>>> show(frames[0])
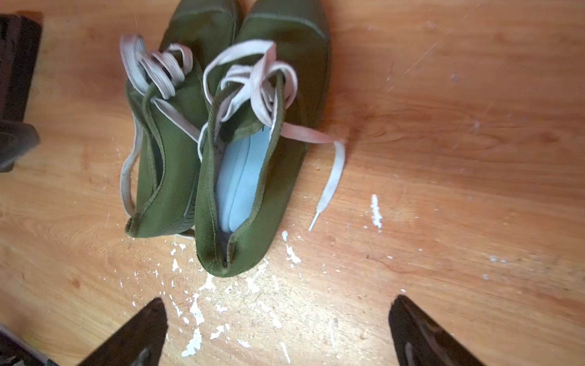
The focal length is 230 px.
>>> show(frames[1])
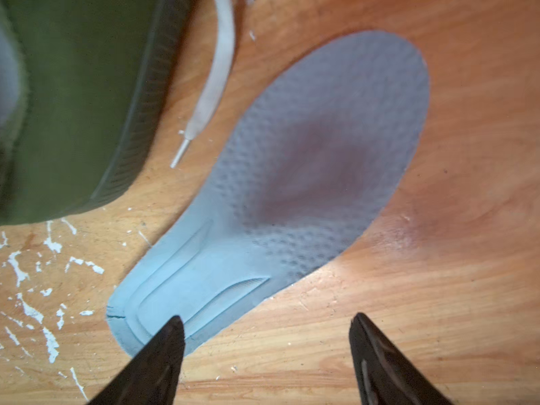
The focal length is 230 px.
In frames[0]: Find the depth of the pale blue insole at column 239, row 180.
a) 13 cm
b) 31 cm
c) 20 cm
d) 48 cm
c

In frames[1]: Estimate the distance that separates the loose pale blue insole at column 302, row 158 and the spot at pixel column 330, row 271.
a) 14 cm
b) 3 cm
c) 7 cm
c

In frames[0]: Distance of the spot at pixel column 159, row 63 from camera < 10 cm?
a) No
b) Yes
a

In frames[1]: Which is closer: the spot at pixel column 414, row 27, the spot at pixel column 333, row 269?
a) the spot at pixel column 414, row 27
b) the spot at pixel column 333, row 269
a

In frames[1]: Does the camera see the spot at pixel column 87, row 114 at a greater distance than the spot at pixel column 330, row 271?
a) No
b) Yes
a

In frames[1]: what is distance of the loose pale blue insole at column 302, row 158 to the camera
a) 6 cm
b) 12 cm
b

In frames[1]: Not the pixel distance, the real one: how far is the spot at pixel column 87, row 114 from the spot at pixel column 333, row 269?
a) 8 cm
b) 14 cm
b

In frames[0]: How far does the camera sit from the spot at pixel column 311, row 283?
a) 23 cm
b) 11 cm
a

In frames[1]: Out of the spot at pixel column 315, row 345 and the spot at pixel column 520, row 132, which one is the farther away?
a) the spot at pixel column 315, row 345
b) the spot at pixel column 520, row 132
a

